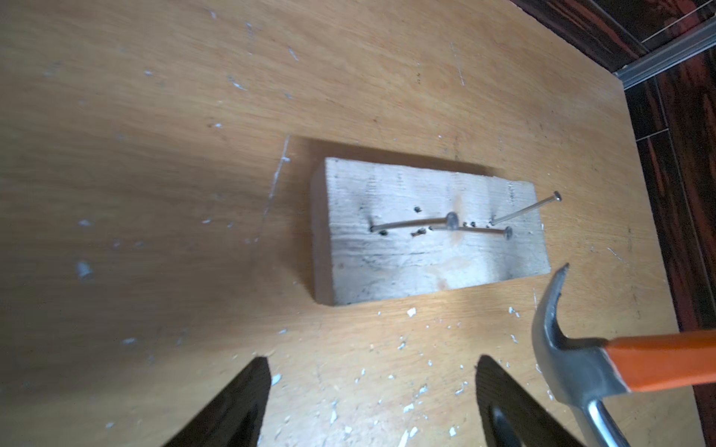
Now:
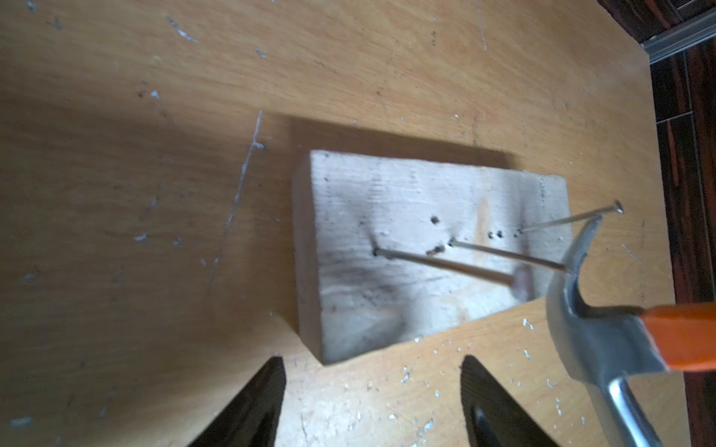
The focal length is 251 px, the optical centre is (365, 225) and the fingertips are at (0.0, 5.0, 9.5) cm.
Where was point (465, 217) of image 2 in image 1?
[442, 209]
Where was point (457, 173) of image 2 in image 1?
[435, 176]
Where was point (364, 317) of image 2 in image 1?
[363, 274]
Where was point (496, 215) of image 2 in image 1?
[469, 209]
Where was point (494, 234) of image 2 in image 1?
[468, 224]
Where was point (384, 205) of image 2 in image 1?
[378, 196]
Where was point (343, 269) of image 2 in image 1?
[348, 239]
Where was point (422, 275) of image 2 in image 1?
[408, 249]
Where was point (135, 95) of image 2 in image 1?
[206, 126]
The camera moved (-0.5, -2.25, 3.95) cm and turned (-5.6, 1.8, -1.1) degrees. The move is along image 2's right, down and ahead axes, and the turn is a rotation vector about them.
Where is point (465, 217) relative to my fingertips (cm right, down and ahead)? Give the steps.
Match in image 1: (442, 209)
Lens distortion: small
With the camera's turn undone = (442, 209) rotated by (5.6, -1.8, 1.1) degrees = (435, 186)
Parallax in y = 186 - 217 = -31 px
Pixels from centre = 186 - 225 = -39 px
Depth = (focal length * move down - pixels from centre * move ahead) / parallax = (251 * (-2.25) - (-39) * 3.95) / (-31) = (-564.75 - (-154.05)) / (-31) = -410.7 / (-31) = 13.2 cm
Right of the camera = (x - centre x) * depth / focal length = (465 - 365) * 13.2 / 251 = 5.3 cm
Down from the camera = (y - centre y) * depth / focal length = (217 - 225) * 13.2 / 251 = -0.4 cm
Offset = (right, down, depth) - fingertips = (5.3, -0.4, 13.2) - (0.0, 5.0, 9.5) = (5.3, -5.4, 3.7) cm
Between the fingers? no
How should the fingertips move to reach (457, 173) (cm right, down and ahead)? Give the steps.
Match in image 1: (435, 176)
Lens distortion: small
With the camera's turn undone = (435, 176) rotated by (5.6, -1.8, 1.1) degrees = (429, 152)
Parallax in x = 429 - 457 = -28 px
Pixels from centre = 429 - 365 = 64 px
Depth = (focal length * move right - pixels from centre * move ahead) / parallax = (251 * (-0.5) - 64 * 3.95) / (-28) = (-125.5 - 252.8) / (-28) = -378.3 / (-28) = 13.5 cm
Right of the camera: about 4.9 cm
Down from the camera: about -2.6 cm
Offset = (right, down, depth) - fingertips = (4.9, -2.6, 13.5) - (0.0, 5.0, 9.5) = (4.9, -7.6, 4.0) cm
Between the fingers? no
